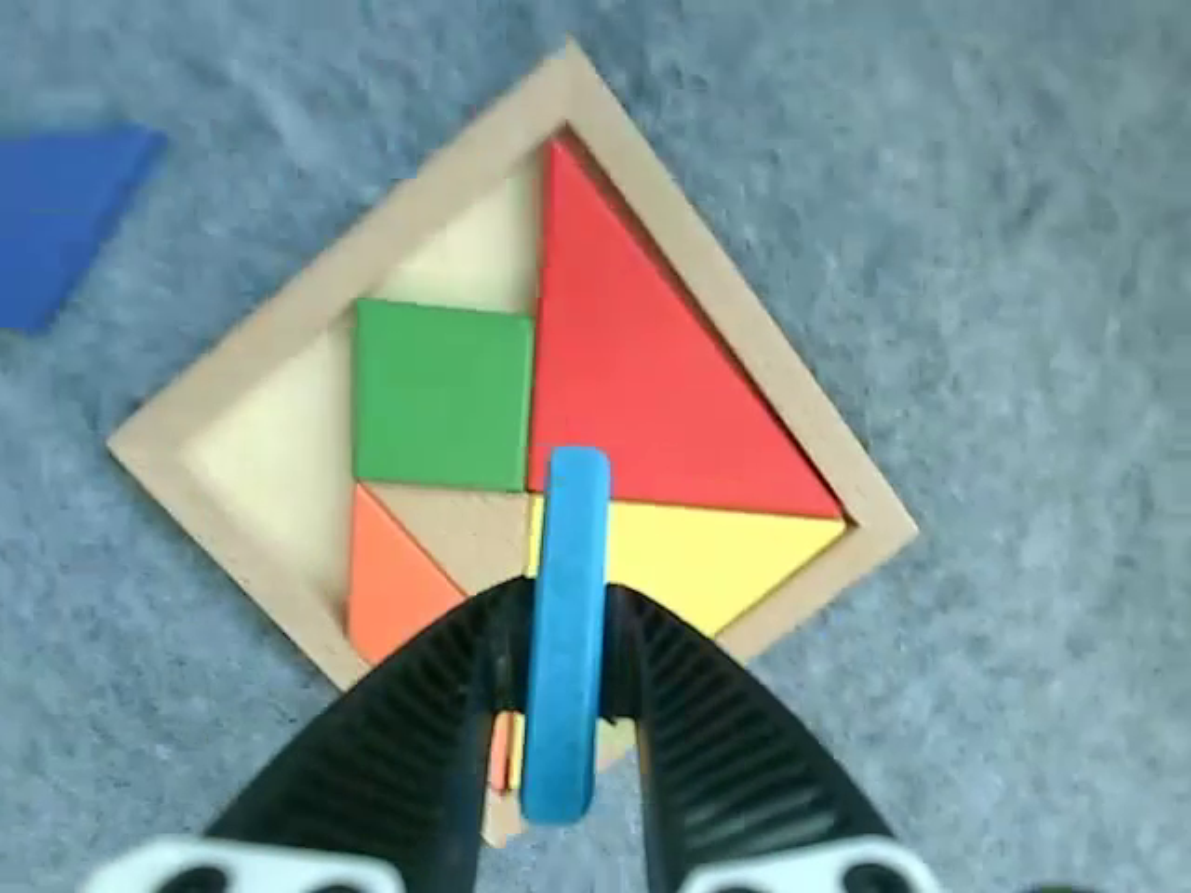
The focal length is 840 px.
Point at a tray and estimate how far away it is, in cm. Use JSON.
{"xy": [745, 298], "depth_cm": 17.0}
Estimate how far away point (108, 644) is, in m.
0.18
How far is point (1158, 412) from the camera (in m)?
0.19
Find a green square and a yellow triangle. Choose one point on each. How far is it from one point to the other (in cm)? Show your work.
Green square: at (443, 395), depth ≈ 16.6 cm
Yellow triangle: at (726, 555), depth ≈ 17.9 cm
Gap across the image ≈ 6.7 cm
Depth gap = 17.9 − 16.6 = 1.3 cm
Straight-line distance = √(gap across the image² + depth gap²) = √(6.7² + 1.3²) = 6.8 cm
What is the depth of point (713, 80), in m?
0.17
